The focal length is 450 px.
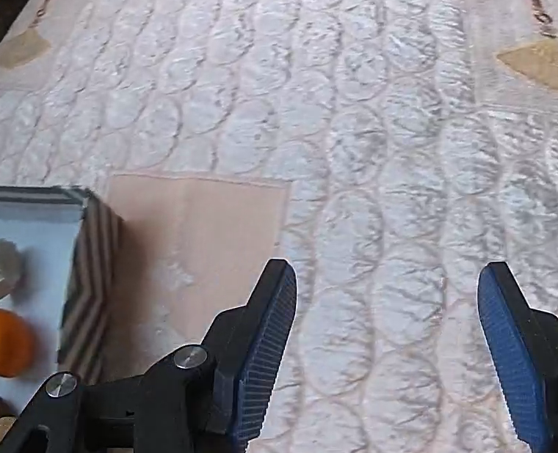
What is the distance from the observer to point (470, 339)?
0.565ft

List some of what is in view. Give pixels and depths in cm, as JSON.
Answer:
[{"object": "shallow box", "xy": [86, 266], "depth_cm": 18.9}, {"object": "bed", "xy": [390, 97], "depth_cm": 22.1}]

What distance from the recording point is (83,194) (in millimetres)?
196

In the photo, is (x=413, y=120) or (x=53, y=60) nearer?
(x=413, y=120)

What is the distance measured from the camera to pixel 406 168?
20.7 cm

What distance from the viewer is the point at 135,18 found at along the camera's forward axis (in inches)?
11.32

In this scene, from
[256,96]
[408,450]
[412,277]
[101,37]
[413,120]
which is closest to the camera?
[408,450]

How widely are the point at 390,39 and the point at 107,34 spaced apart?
7.77 inches

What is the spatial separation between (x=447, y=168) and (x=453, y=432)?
0.122 m

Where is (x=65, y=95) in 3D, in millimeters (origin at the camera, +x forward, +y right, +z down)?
(269, -146, -79)

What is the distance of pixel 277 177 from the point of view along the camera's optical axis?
0.712ft

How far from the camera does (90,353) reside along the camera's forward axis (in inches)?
7.35

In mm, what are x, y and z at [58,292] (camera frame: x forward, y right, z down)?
(216, -117, 37)

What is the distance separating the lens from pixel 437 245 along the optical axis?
0.624ft

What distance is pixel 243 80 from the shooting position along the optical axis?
245 mm

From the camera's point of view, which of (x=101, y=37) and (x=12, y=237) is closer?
(x=12, y=237)

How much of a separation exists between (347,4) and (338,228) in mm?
148

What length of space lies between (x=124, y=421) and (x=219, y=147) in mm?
173
